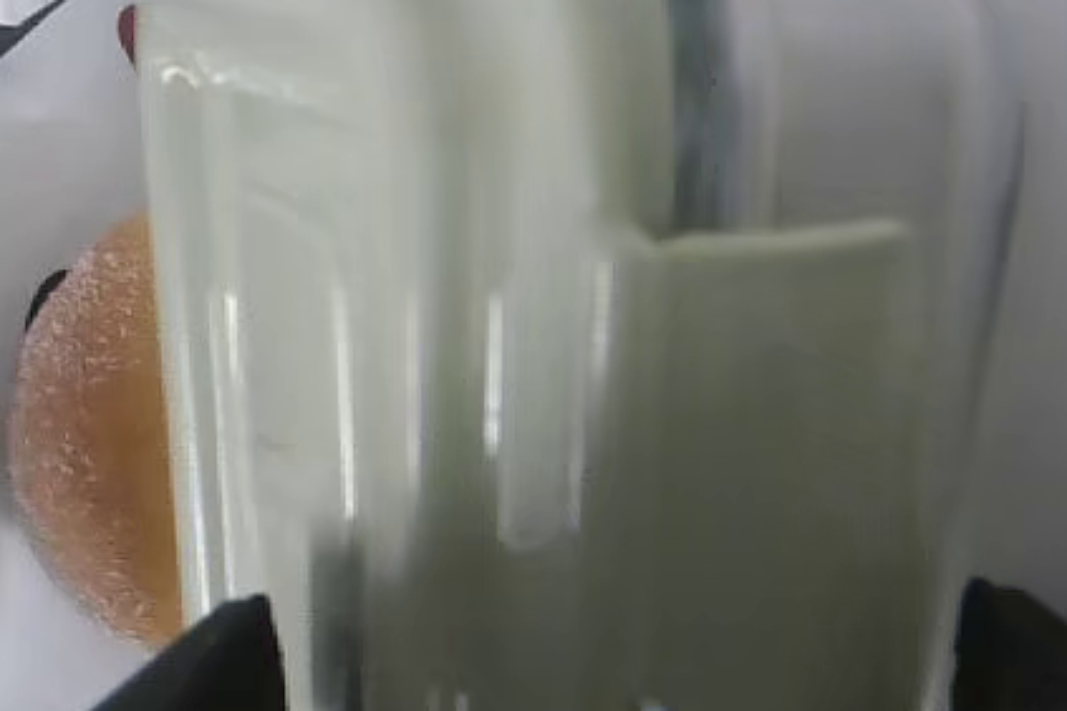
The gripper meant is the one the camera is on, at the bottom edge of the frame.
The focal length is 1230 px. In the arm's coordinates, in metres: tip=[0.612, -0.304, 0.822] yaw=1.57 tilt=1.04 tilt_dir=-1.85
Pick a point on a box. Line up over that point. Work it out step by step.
Box: at (568, 487)
Going straight down, the gripper lands at: (614, 677)
Error right in the picture ≈ 0.028 m, after correcting for the viewing angle (in raw pixels, the point is left of the landing spot)
Error up in the picture ≈ 0.028 m
Picture right, in the arm's axes = (cos(yaw), sin(yaw)) = (cos(1.57), sin(1.57)) = (0.001, 1.000)
Picture up, in the arm's axes = (-sin(yaw), cos(yaw)) = (-1.000, 0.001)
Move = error right * picture right + error up * picture up = 0.028 * (0.001, 1.000) + 0.028 * (-1.000, 0.001) = (-0.028, 0.028) m
New position = tip + move = (0.612, -0.304) + (-0.028, 0.028) = (0.584, -0.276) m
Length of the move = sqrt((-0.028)^2 + 0.028^2) = 0.040 m
Lined up before the move (within 0.02 m)? 0.040 >= 0.02, so no
